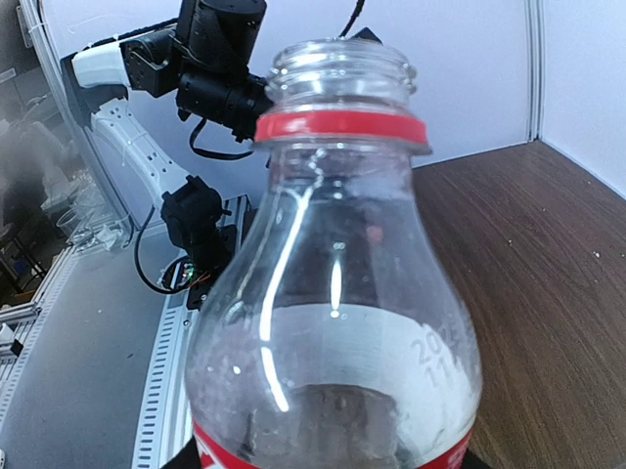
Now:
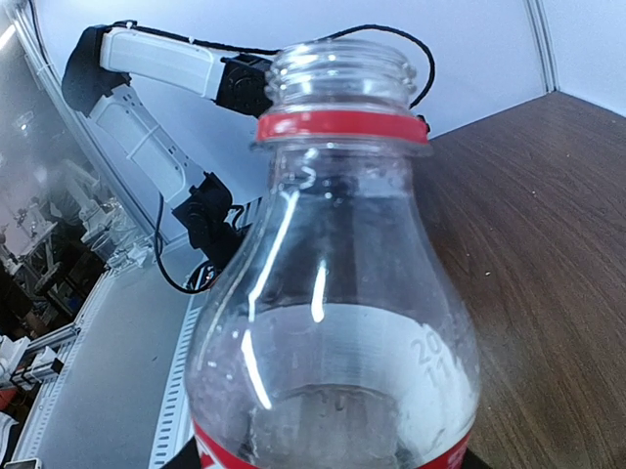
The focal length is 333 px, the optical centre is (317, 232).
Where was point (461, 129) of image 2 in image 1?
[445, 163]
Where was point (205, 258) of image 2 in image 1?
[183, 254]
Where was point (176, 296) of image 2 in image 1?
[149, 292]
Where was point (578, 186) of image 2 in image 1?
[549, 241]
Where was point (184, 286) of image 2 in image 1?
[158, 283]
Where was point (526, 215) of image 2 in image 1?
[501, 262]
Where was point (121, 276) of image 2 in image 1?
[86, 256]
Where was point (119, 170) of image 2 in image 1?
[100, 148]
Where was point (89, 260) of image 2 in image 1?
[39, 222]
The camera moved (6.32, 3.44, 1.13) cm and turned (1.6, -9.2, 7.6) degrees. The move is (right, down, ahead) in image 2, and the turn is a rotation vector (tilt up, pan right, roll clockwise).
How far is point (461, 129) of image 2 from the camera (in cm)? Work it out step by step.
Match in image 1: (445, 163)
Lens distortion: too large to triangulate
Depth ≈ 58.8 cm
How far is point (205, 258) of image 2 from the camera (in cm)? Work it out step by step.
Match in image 1: (183, 254)
Lens distortion: too large to triangulate
Depth ≈ 60.6 cm
